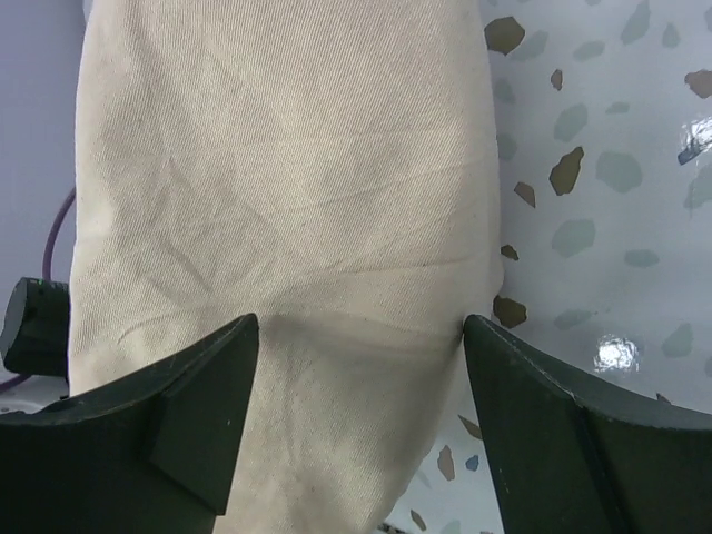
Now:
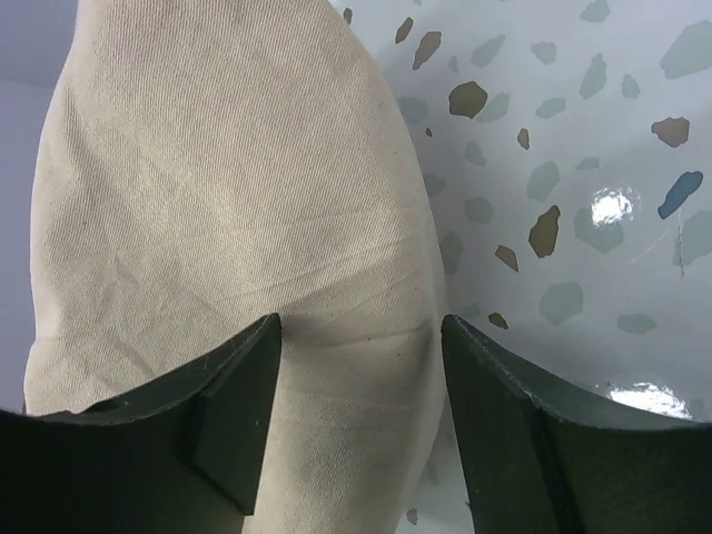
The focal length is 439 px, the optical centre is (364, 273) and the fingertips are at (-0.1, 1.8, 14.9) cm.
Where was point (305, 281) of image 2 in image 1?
[364, 199]
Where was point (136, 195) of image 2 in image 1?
[196, 93]
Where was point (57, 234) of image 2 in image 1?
[111, 130]
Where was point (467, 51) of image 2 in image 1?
out of view
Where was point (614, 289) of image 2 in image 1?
[625, 227]
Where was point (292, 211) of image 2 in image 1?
[360, 122]
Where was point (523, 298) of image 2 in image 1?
[537, 232]
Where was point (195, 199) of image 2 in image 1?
[259, 102]
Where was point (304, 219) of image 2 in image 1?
[372, 132]
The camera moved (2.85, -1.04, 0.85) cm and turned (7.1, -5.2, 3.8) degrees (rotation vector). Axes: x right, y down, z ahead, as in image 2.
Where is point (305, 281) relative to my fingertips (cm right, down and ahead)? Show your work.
Match in image 1: (364, 199)
Lens distortion: small
With the camera's turn undone = (364, 199) rotated by (-7.1, 5.2, -3.8) degrees = (401, 253)
Shift in x = 401 − 305 = 96 px
Pixels from centre = 401 − 364 = 37 px
Depth = (focal length × move right − pixels from centre × move ahead) / shift = (439 × 2.85 − 37 × 0.85) / 96 = (1251.15 − 31.45) / 96 = 1219.7 / 96 = 12.7 cm
Right of the camera = (x − centre x) × depth / focal length = (305 − 364) × 12.7 / 439 = -1.7 cm
Down from the camera = (y − centre y) × depth / focal length = (281 − 273) × 12.7 / 439 = 0.2 cm
Offset = (right, down, depth) − fingertips = (-1.7, 0.2, 12.7) − (-0.1, 1.8, 14.9) = (-1.6, -1.6, -2.2) cm
Between the fingers? no
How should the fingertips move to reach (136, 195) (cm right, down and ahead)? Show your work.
Match in image 1: (196, 93)
Lens distortion: small
With the camera's turn undone = (196, 93) rotated by (-7.1, 5.2, -3.8) degrees = (237, 167)
Shift in x = 237 − 136 = 101 px
Pixels from centre = 237 − 364 = -127 px
Depth = (focal length × move right − pixels from centre × move ahead) / shift = (439 × 2.85 − (-127) × 0.85) / 101 = (1251.15 − (-107.95)) / 101 = 1359.1 / 101 = 13.5 cm
Right of the camera = (x − centre x) × depth / focal length = (136 − 364) × 13.5 / 439 = -7.0 cm
Down from the camera = (y − centre y) × depth / focal length = (195 − 273) × 13.5 / 439 = -2.4 cm
Offset = (right, down, depth) − fingertips = (-7.0, -2.4, 13.5) − (-0.1, 1.8, 14.9) = (-6.9, -4.2, -1.4) cm
Between the fingers? no
